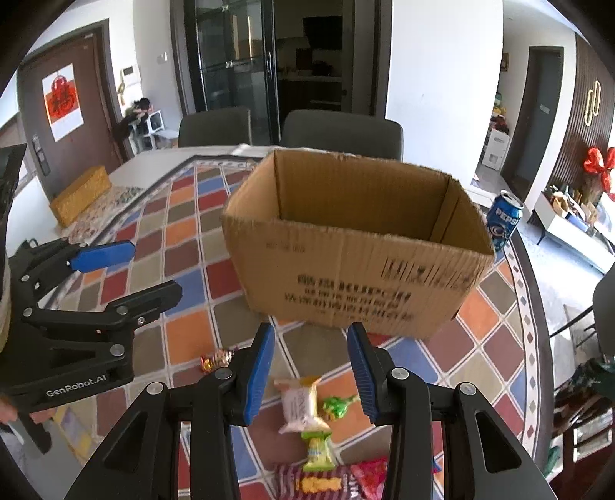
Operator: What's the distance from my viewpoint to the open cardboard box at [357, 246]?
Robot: About 166 mm.
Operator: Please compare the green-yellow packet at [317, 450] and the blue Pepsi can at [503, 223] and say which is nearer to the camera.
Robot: The green-yellow packet.
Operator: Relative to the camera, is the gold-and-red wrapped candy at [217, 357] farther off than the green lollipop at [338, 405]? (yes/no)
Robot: Yes.
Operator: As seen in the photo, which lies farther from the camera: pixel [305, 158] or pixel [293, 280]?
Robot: Pixel [305, 158].
